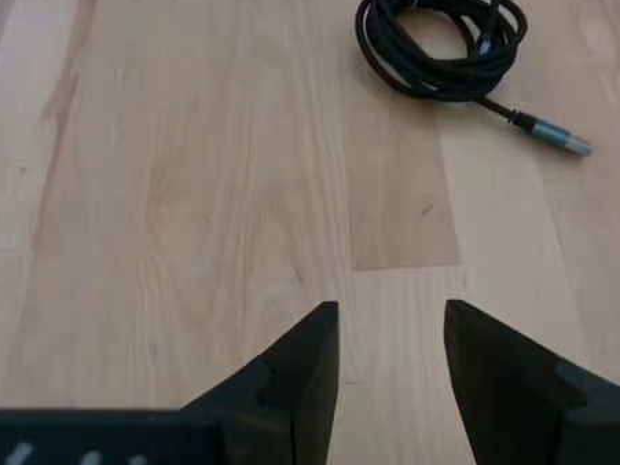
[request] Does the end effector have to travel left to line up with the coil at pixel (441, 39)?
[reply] no
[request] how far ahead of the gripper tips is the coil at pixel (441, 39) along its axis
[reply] 0.175 metres
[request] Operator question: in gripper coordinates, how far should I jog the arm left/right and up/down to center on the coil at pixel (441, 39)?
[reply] 0.042 metres to the right, then 0.074 metres up
